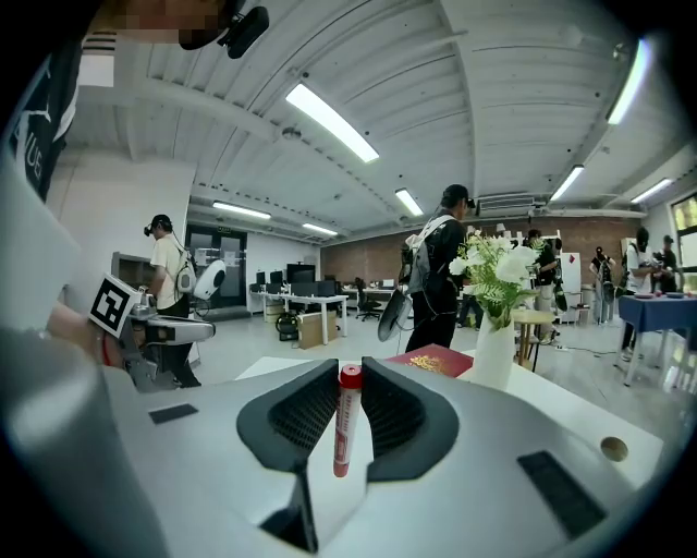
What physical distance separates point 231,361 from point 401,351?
2.397 meters

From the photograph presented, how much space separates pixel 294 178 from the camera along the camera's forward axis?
2.617 m

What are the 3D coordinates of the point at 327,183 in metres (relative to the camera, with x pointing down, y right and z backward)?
(-1.801, -0.420, -2.875)

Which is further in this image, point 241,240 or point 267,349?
point 241,240

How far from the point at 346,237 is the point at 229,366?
4851 mm

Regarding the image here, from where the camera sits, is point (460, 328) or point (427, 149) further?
point (460, 328)

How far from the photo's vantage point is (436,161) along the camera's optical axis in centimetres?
216.6

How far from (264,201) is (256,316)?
10.457 ft

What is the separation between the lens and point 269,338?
2762mm

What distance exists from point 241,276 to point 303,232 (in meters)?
2.361

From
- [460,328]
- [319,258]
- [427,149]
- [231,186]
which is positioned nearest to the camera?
[427,149]

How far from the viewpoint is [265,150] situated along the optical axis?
1.862m

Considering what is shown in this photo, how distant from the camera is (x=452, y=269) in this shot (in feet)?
1.016

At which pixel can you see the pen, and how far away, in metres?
(346, 419), 0.102 metres

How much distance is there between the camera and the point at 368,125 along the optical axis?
1.586 metres

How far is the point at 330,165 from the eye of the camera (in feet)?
7.352

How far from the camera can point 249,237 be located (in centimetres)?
457.6

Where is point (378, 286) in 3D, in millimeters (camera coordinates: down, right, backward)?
(255, 919, -5125)
